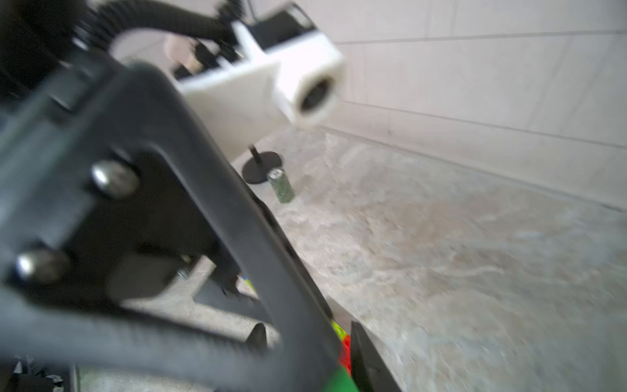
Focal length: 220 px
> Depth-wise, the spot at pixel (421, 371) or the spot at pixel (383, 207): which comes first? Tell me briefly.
Looks like the spot at pixel (421, 371).
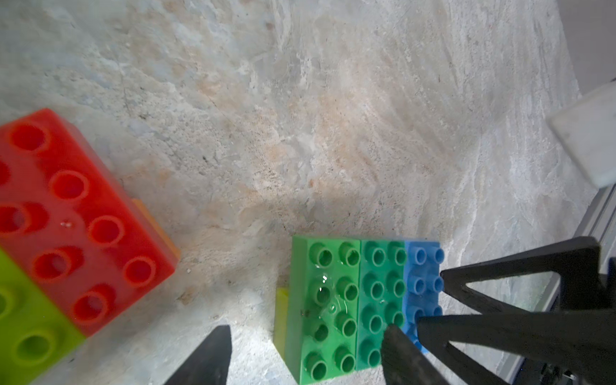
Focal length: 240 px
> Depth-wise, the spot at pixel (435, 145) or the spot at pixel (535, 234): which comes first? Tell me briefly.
Looks like the spot at pixel (435, 145).
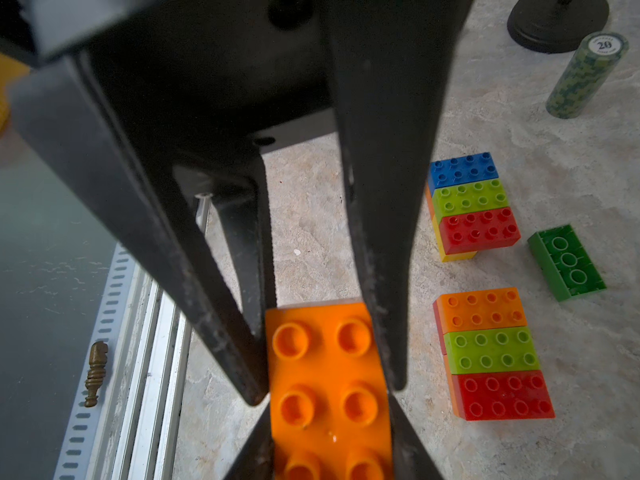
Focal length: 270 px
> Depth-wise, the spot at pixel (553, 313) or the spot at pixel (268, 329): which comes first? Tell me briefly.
Looks like the spot at pixel (268, 329).
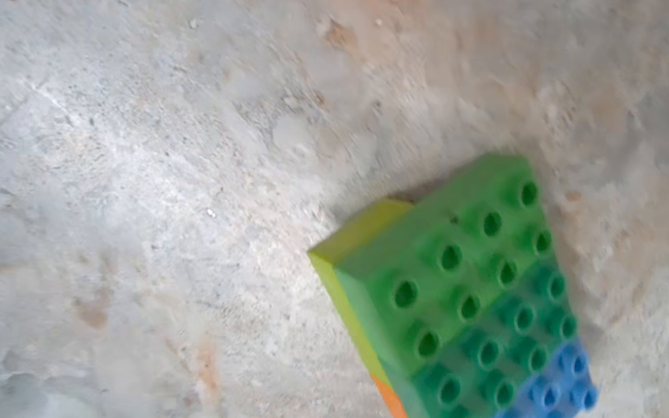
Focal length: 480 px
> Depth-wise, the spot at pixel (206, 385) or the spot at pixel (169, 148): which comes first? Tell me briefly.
Looks like the spot at pixel (169, 148).
